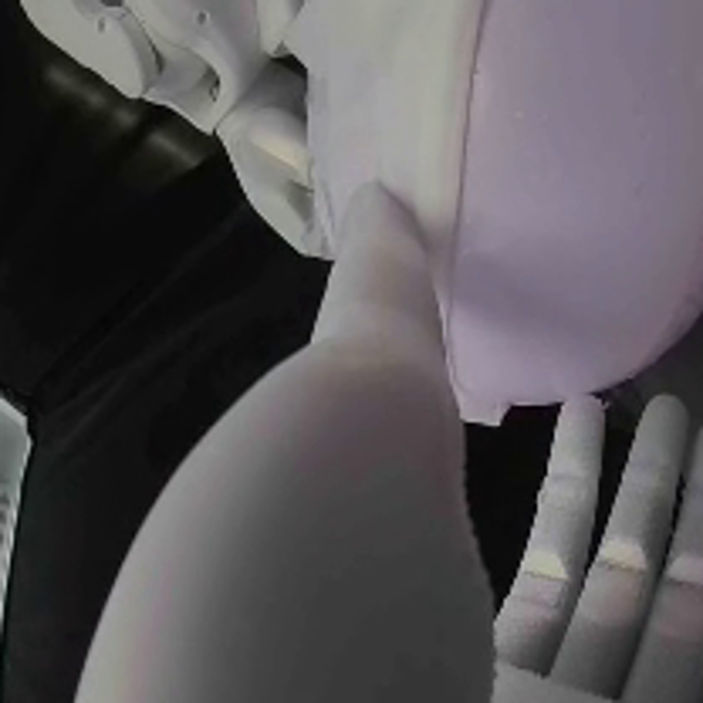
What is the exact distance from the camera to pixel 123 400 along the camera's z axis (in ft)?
4.099

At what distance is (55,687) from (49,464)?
62.7cm

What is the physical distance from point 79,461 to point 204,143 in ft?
2.630

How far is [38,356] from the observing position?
141.2 centimetres

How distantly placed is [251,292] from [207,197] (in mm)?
292

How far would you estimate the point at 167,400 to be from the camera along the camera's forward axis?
1.137 metres

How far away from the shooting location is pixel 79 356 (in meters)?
1.425

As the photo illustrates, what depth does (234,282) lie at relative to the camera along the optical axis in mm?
1216

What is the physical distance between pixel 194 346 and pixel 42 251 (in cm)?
55.4

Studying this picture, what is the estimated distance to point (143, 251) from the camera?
1.296 m

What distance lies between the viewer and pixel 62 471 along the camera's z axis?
128.5cm

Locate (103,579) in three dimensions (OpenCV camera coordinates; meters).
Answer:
(-0.619, 0.410, 0.980)

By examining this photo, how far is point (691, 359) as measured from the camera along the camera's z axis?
20.6 centimetres

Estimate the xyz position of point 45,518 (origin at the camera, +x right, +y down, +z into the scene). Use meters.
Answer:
(-0.961, 0.363, 1.229)

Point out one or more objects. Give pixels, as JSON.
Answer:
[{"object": "sheet mask", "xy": [417, 15]}]
